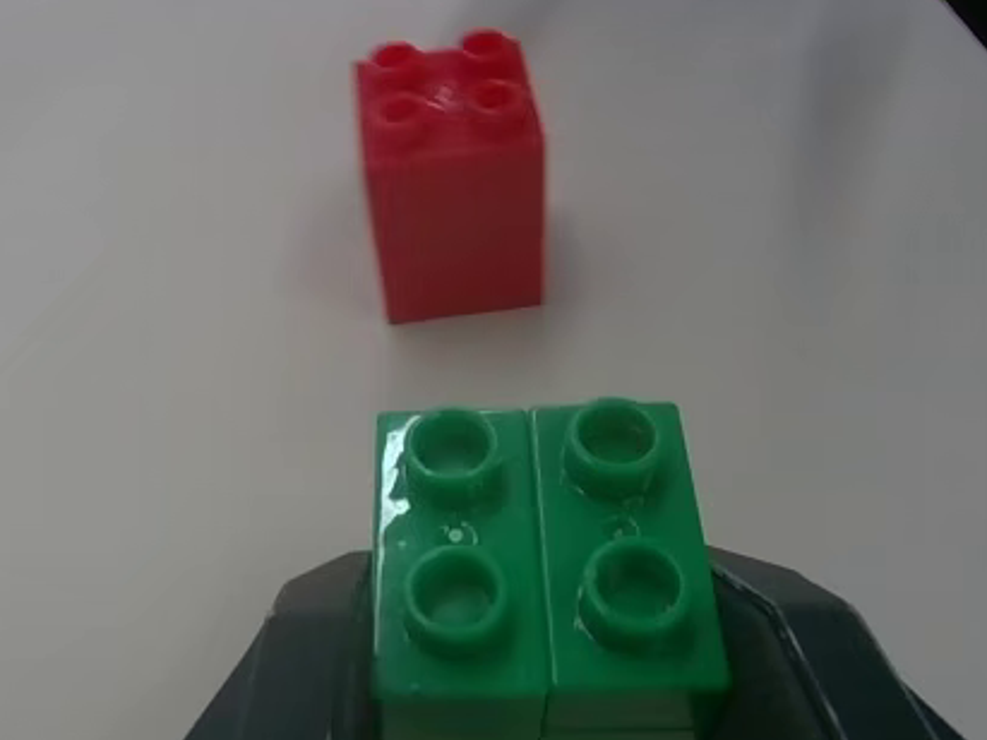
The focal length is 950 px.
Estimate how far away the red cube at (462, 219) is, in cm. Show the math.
Real size ≈ 4.4 cm
Edges: (440, 51), (474, 311)
Size in pixels = √((474 - 440)² + (311 - 51)²) = 262 px
Distance = focal length · real size / size in pixels = 950 · 4.4 / 262 = 16.0 cm
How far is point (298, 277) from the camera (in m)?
0.185
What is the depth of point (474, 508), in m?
0.089
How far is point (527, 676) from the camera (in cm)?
8.0
